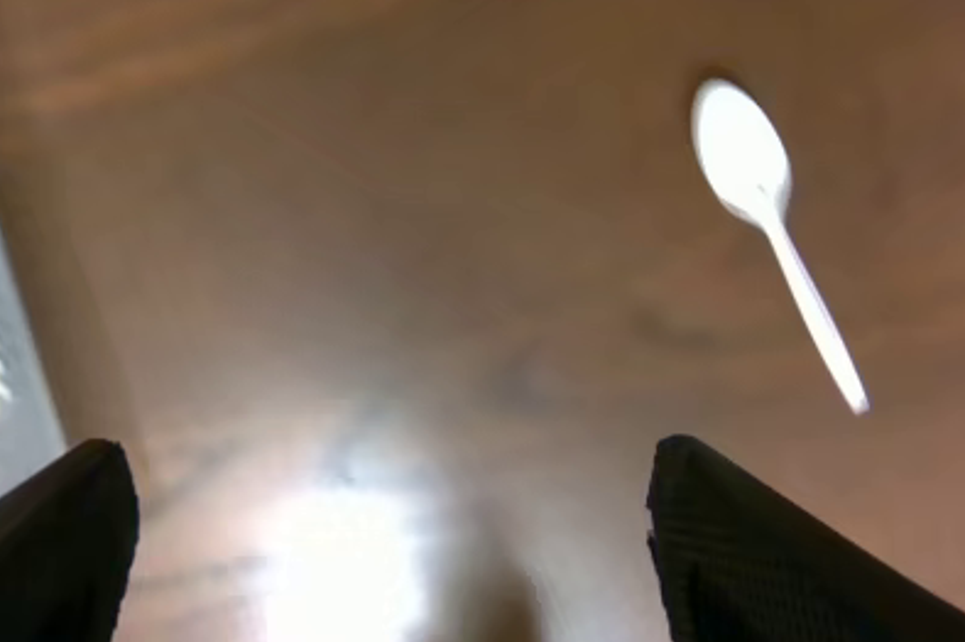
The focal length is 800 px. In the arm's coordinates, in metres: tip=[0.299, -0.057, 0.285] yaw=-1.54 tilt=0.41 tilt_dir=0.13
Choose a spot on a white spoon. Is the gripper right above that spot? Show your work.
White spoon: at (740, 153)
Spot straight below the gripper: (406, 267)
Error right in the picture: about 0.158 m
Error up in the picture: about 0.057 m
Picture right, in the arm's axes = (cos(yaw), sin(yaw)) = (cos(-1.54), sin(-1.54)) = (0.031, -1.000)
Picture up, in the arm's axes = (-sin(yaw), cos(yaw)) = (1.000, 0.031)
Move = error right * picture right + error up * picture up = 0.158 * (0.031, -1.000) + 0.057 * (1.000, 0.031) = (0.062, -0.156) m
Target = tip + move = (0.299, -0.057) + (0.062, -0.156) = (0.361, -0.213) m
Length of the move = sqrt(0.062^2 + (-0.156)^2) = 0.168 m
Lined up (within 0.02 m)? 0.168 >= 0.02, so no
